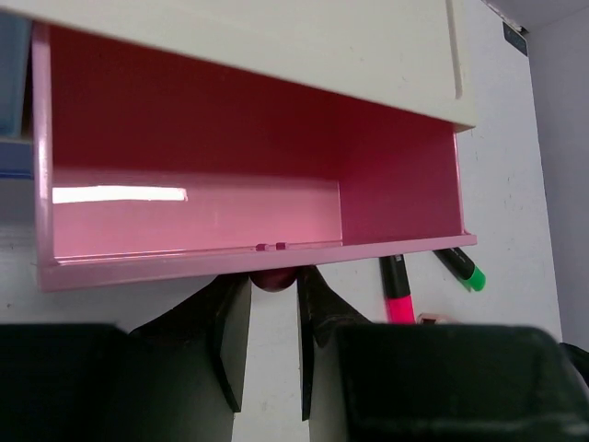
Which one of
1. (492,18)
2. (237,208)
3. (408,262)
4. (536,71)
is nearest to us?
(237,208)

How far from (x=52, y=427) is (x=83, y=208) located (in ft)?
0.42

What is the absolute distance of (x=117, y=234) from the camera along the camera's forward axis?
147 millimetres

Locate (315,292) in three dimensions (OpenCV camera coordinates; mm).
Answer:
(8, 19, 102)

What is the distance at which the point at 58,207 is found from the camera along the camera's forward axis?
137mm

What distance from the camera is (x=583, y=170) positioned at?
0.66 meters

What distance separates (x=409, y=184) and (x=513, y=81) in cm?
61.7

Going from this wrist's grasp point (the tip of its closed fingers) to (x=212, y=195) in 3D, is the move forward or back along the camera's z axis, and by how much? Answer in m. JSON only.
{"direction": "forward", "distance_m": 0.022}

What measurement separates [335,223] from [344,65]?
114 millimetres

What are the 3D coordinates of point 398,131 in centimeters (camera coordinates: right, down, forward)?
(5.4, -4.5, 17.5)

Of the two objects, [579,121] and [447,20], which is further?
[579,121]

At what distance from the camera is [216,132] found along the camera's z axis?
175 millimetres

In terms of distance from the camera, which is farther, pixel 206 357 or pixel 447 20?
pixel 447 20

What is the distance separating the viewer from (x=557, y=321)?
639 millimetres

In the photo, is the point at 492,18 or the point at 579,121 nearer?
the point at 492,18

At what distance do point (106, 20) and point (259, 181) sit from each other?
0.401 feet

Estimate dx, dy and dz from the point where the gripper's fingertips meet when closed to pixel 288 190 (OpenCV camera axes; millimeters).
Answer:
(6, -35, 45)

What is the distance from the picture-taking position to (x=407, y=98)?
0.407 feet

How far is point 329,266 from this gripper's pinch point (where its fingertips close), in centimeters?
16.9

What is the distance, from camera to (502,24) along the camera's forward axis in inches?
24.70

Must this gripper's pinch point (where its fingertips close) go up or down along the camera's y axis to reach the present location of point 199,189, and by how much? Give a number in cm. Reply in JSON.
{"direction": "up", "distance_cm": 3.3}

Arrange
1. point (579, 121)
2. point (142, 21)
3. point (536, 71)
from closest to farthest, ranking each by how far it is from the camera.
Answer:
point (142, 21) → point (579, 121) → point (536, 71)

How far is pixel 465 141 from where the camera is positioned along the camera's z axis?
492mm

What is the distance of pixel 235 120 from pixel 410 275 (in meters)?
0.28

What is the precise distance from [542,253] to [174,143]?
687 mm

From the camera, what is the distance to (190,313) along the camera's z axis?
3.41 inches

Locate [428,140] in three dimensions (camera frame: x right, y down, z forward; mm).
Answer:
(64, -38, 162)
